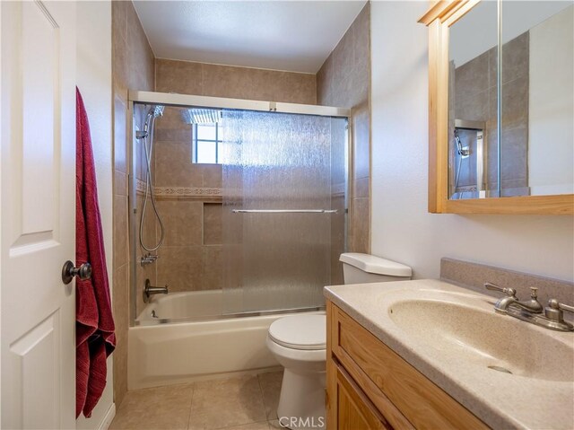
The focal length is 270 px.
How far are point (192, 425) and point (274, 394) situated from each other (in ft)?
1.57

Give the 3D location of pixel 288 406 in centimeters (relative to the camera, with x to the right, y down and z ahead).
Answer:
(1, 99, 140)

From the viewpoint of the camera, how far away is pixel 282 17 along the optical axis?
186 centimetres

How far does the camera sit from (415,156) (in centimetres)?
132

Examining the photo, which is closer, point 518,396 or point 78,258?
point 518,396

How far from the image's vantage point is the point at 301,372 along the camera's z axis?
1.36 metres

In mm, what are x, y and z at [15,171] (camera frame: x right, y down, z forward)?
(-591, -96, 586)

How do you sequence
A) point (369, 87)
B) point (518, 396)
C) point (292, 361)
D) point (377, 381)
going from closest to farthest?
point (518, 396), point (377, 381), point (292, 361), point (369, 87)

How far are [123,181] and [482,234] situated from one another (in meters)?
1.80

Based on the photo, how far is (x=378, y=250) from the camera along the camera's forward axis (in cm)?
164

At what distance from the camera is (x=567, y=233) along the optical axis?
0.74m

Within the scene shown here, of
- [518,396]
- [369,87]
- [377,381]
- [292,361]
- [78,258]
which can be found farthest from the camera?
[369,87]

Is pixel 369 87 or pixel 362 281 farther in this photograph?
pixel 369 87

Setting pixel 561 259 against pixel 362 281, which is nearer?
pixel 561 259

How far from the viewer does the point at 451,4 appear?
40.9 inches

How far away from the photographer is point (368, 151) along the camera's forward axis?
1764 mm

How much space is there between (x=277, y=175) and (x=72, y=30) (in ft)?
4.01

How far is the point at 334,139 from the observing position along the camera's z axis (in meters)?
2.00

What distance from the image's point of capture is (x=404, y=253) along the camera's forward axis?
141 centimetres

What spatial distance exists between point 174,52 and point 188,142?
2.43 feet

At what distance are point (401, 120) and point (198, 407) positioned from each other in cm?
194

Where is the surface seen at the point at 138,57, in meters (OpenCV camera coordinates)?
(-1.03, -1.09, 1.88)

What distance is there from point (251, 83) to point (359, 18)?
1.10 m
